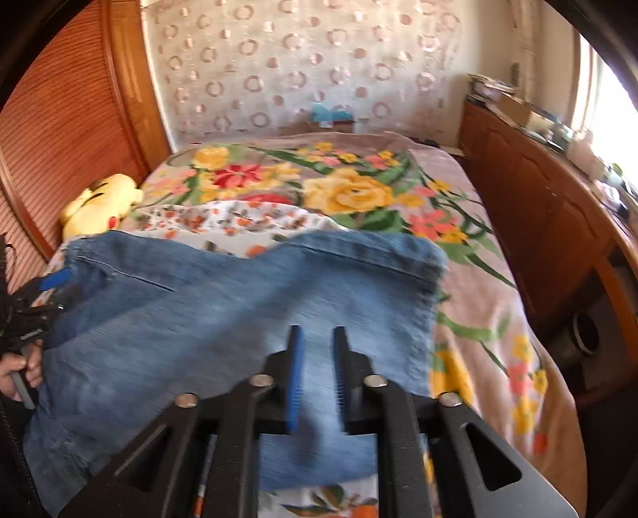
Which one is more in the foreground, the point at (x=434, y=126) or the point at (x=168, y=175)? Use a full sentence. Comparing how far the point at (x=434, y=126) and the point at (x=168, y=175) are from the camera, the nearer is the point at (x=168, y=175).
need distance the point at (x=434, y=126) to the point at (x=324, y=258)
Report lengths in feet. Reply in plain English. Straight-line distance, the point at (x=434, y=126) to the point at (x=324, y=258): 6.2 feet.
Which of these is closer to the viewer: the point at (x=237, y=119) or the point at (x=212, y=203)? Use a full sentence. Between the point at (x=237, y=119) and the point at (x=212, y=203), the one closer to the camera is the point at (x=212, y=203).
